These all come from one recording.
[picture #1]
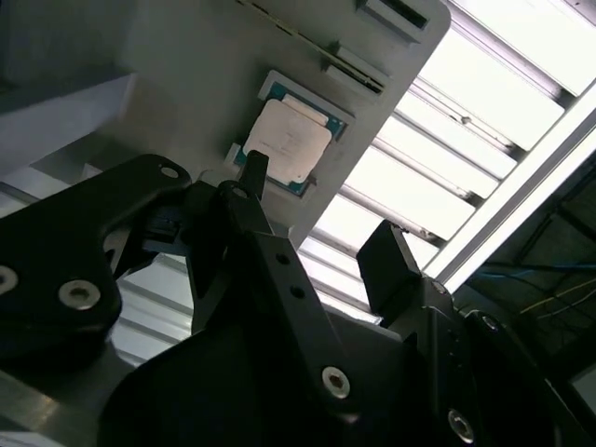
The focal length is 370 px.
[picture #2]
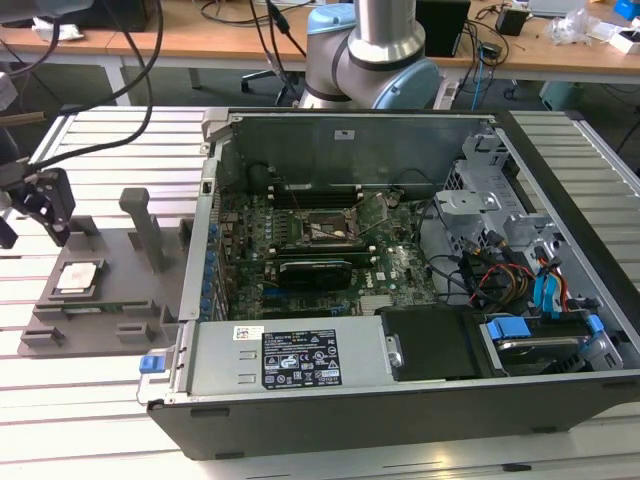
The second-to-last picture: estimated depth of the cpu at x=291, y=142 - 217 millimetres
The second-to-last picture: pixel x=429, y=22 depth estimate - 180 millimetres
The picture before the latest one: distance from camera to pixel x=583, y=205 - 1150 millimetres
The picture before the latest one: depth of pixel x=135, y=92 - 219 millimetres
